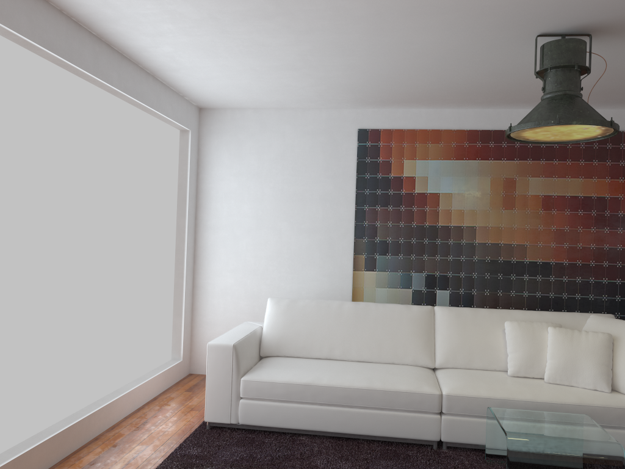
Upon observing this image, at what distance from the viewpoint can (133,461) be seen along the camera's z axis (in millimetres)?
3110

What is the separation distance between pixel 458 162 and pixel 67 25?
3.23 meters

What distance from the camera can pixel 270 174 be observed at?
16.5 ft

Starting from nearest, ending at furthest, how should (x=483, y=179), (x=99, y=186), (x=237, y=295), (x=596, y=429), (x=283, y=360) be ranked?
1. (x=596, y=429)
2. (x=283, y=360)
3. (x=483, y=179)
4. (x=237, y=295)
5. (x=99, y=186)

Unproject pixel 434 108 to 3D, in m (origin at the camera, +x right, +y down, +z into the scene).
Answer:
(1.08, -1.12, 4.80)

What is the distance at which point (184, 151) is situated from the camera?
16.2ft

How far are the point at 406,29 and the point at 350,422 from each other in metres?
2.41

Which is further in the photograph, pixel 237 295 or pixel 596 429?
pixel 237 295

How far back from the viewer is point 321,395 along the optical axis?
3.49 m

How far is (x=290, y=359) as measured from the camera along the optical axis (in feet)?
13.1

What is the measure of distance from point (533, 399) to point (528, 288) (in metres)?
1.55

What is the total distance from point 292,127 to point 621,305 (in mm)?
3247

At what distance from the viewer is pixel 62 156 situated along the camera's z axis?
621 centimetres

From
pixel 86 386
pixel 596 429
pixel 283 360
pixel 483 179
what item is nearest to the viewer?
pixel 596 429

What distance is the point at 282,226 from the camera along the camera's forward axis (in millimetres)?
5000

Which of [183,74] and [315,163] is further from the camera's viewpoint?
[315,163]

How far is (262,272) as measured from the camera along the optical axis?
503 cm

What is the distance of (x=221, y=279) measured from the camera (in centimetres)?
508

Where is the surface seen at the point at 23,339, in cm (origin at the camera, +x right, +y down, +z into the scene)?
(-311, 113, 582)

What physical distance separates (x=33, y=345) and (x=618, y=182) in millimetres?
5979

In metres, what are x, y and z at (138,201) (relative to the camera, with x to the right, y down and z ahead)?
(-2.09, -0.40, 6.50)

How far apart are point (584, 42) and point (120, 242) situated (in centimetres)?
522

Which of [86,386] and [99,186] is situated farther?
[99,186]
